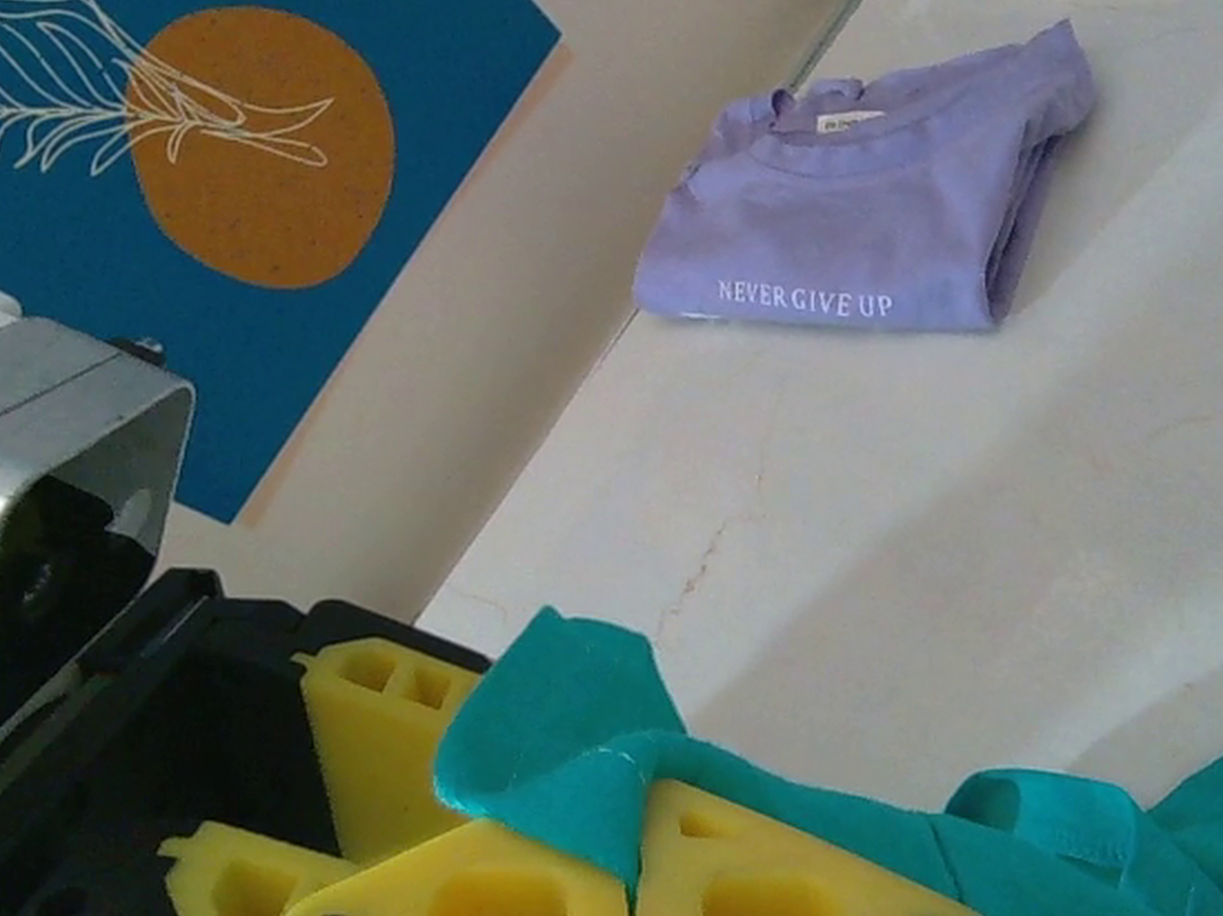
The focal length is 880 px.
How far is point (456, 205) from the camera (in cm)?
60.4
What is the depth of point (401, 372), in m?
0.628
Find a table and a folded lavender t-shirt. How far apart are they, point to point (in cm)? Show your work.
Table: at (1077, 532), depth: about 35.2 cm
Folded lavender t-shirt: at (875, 190), depth: about 46.1 cm
Gap across the image: about 18.6 cm
Depth gap = 46.1 - 35.2 = 10.9 cm
Straight-line distance = sqrt(gap across the image^2 + depth gap^2) = sqrt(18.6^2 + 10.9^2) = 21.6 cm
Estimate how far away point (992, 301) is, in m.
0.416
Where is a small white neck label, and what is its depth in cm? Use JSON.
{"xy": [837, 121], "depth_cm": 50.0}
